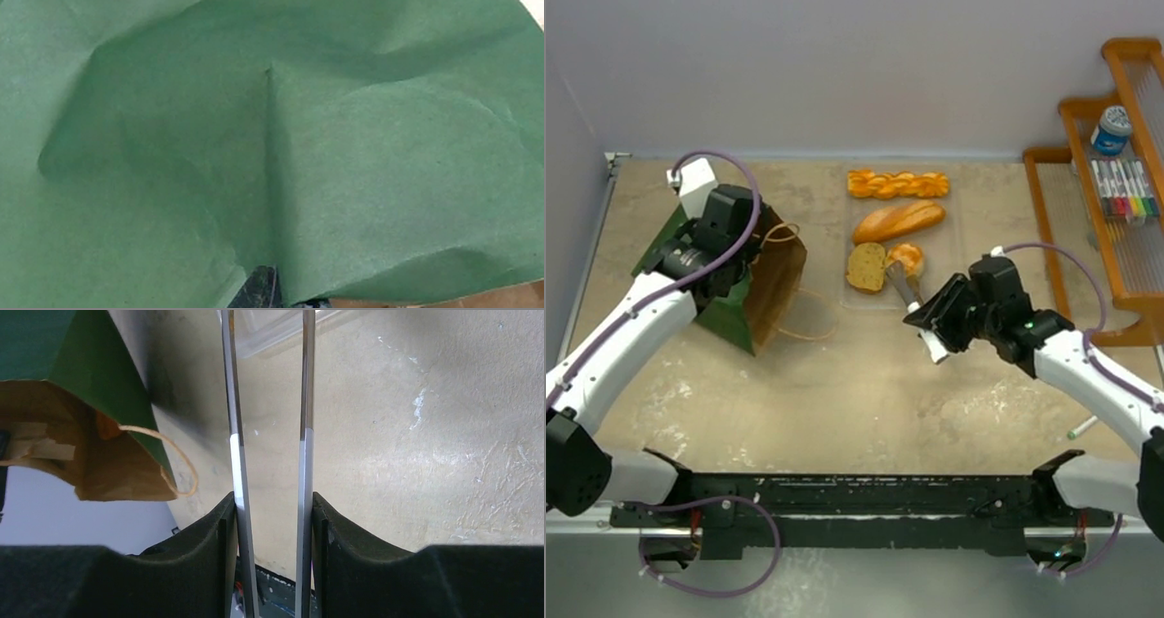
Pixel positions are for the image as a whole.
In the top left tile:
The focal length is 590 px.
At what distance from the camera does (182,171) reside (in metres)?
0.20

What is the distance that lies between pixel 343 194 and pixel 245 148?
59mm

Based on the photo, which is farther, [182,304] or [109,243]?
[109,243]

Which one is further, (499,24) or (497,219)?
(499,24)

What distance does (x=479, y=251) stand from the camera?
118mm

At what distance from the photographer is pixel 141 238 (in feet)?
0.63

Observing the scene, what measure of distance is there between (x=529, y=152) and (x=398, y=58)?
0.05m

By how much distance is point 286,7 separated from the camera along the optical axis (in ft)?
0.66

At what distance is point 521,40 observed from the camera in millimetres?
154

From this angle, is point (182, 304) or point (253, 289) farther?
point (182, 304)

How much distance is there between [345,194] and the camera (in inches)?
5.13

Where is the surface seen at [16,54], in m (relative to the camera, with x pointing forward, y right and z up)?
(0.244, -0.101, 0.039)

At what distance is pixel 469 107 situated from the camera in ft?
0.47

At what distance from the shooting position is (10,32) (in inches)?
9.68

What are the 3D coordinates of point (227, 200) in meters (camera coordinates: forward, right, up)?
(0.182, -0.013, -0.014)

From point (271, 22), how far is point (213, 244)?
0.251ft

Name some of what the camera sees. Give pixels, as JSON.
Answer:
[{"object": "paper bag", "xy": [209, 92]}]

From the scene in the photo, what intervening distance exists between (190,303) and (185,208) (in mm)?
30
